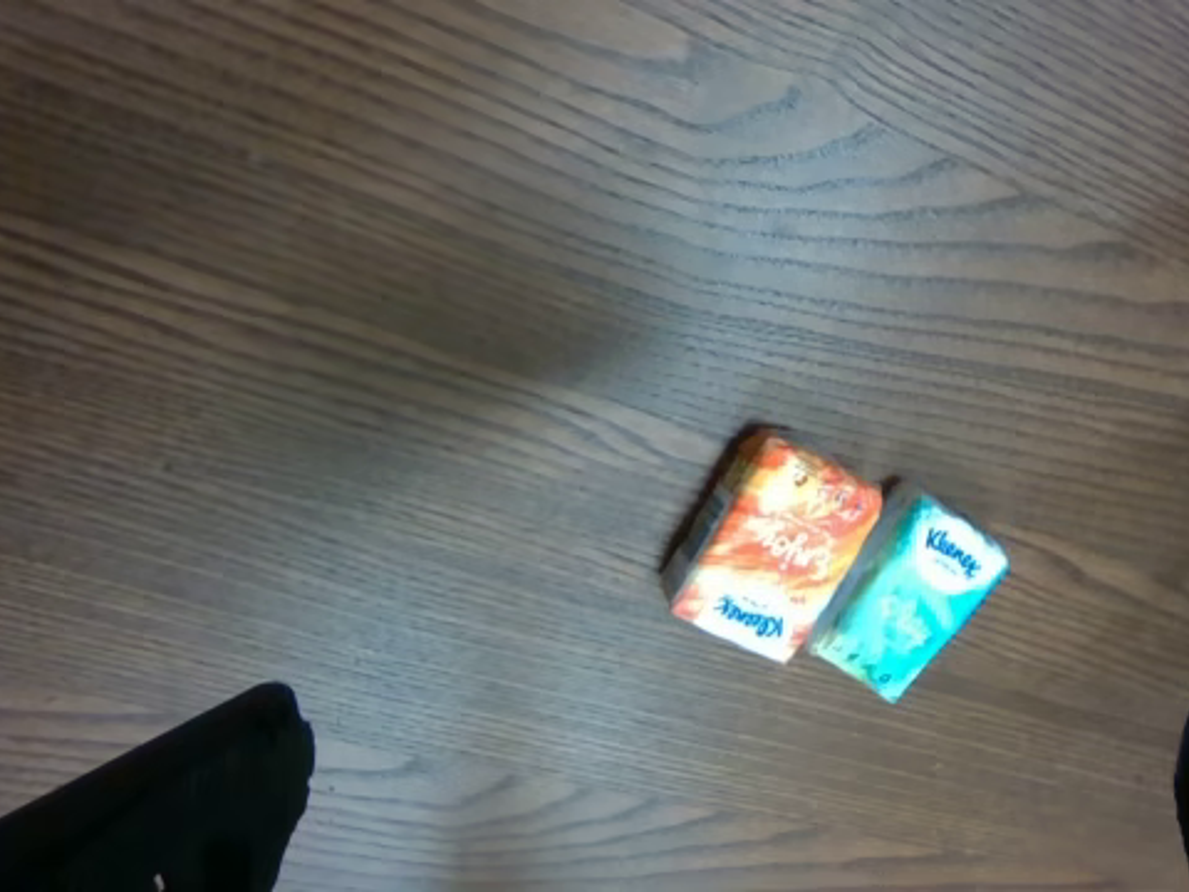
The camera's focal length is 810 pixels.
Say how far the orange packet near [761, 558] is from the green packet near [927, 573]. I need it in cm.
6.4cm
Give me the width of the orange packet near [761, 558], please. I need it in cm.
5.7cm
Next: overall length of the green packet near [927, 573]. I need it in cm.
7.3cm
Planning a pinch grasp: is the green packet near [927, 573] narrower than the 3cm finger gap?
no
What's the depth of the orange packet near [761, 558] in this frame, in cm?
28.7cm
